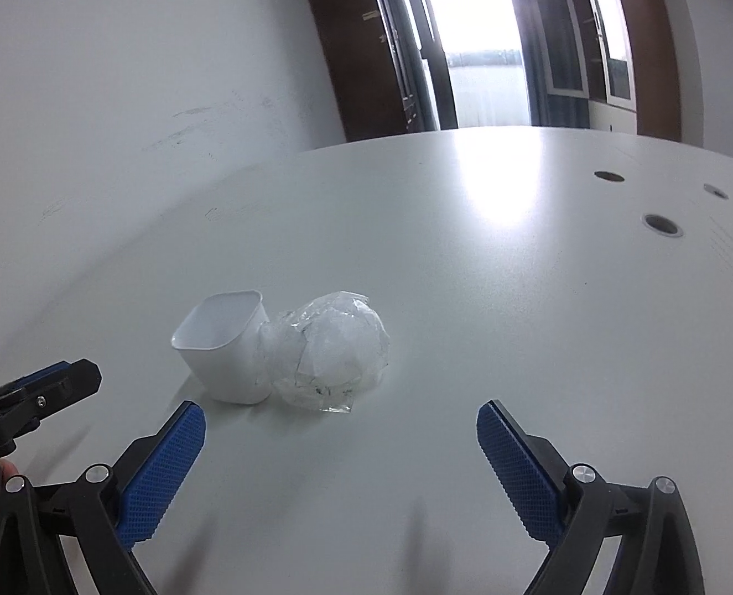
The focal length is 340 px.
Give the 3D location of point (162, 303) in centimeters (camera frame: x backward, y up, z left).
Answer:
(-37.8, -0.6, 25.9)

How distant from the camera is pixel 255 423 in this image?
0.204 metres

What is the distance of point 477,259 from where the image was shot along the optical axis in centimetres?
30.8

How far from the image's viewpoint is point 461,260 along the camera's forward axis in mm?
312

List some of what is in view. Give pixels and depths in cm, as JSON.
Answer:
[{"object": "crumpled plastic wrap", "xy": [329, 356], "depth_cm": 19.1}]

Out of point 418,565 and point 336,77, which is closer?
point 418,565

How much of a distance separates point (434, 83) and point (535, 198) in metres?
2.955

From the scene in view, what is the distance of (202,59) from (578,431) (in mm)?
1387

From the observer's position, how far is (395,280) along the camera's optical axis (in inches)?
12.04

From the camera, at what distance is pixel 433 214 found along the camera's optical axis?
0.407 meters

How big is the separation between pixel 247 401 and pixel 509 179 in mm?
470

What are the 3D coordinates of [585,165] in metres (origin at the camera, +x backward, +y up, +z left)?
(-0.494, 0.244, -0.404)

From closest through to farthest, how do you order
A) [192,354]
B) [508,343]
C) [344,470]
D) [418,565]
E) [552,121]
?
[418,565] → [344,470] → [192,354] → [508,343] → [552,121]

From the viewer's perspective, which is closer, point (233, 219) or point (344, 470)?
point (344, 470)

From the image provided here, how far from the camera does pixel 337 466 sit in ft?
0.557

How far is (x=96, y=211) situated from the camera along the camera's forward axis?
0.621m

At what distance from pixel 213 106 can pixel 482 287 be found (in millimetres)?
1182

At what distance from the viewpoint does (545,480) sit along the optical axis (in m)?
0.070
